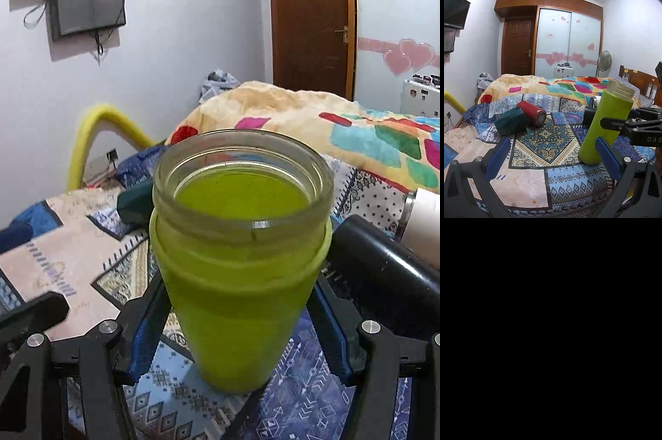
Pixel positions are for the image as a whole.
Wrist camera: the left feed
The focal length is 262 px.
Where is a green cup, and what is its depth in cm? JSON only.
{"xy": [240, 270], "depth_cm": 6.7}
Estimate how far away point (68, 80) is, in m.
0.926
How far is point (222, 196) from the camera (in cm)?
10.0
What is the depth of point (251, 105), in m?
0.788
